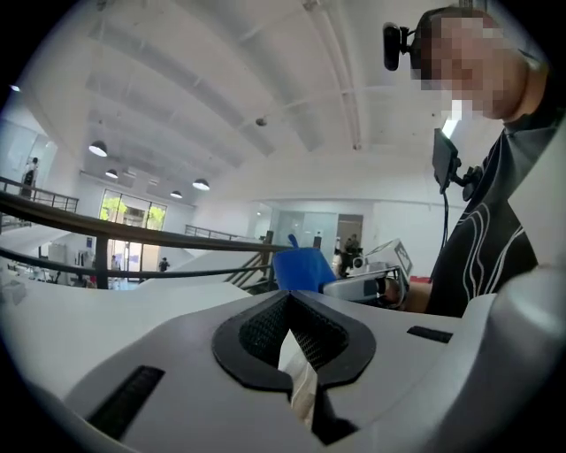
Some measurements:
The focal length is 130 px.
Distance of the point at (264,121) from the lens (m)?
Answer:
1.99 m.
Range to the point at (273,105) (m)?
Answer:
2.19 m.
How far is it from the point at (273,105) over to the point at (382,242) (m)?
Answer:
3.57 m.
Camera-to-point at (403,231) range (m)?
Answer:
2.20 m.
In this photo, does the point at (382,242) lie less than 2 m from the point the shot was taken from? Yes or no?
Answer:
No.
